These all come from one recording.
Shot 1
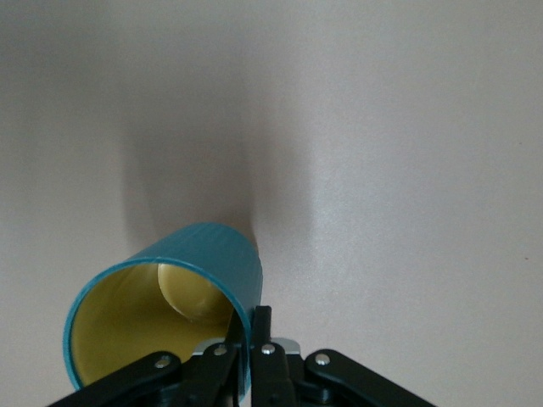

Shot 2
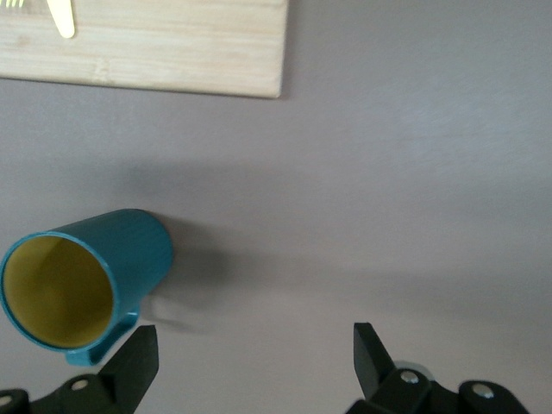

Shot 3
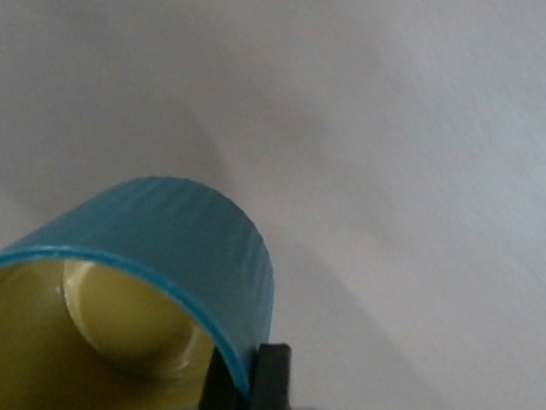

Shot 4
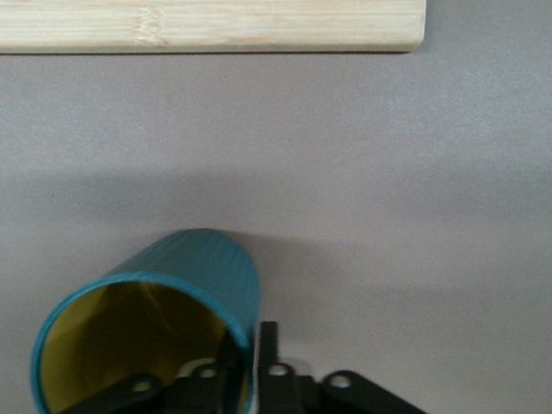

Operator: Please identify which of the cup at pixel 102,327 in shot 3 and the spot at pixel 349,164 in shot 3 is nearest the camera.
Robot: cup at pixel 102,327 in shot 3
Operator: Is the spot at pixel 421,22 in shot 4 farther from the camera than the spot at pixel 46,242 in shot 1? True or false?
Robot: False
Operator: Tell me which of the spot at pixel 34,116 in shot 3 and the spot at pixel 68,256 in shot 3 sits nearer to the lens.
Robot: spot at pixel 68,256 in shot 3
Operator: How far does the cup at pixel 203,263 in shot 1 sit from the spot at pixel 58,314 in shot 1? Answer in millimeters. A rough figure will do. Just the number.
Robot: 183
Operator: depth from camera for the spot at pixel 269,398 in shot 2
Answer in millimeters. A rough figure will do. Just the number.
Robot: 316
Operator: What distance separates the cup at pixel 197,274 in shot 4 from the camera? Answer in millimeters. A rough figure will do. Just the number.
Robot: 146
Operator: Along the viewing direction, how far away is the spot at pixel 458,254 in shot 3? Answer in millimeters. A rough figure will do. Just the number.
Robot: 279
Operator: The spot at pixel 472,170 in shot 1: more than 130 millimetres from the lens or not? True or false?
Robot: True
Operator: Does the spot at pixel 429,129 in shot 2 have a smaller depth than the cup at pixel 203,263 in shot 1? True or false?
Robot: False
